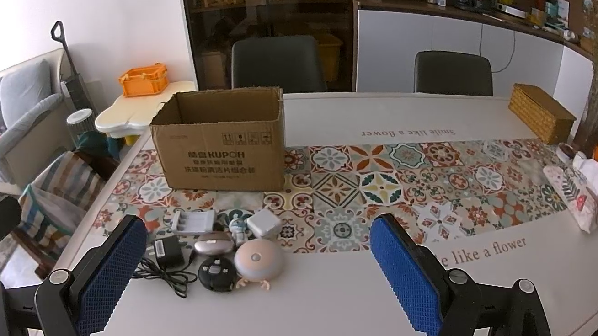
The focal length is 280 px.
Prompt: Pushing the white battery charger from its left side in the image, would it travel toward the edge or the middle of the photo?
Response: The middle

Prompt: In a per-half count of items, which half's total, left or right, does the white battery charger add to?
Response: Left

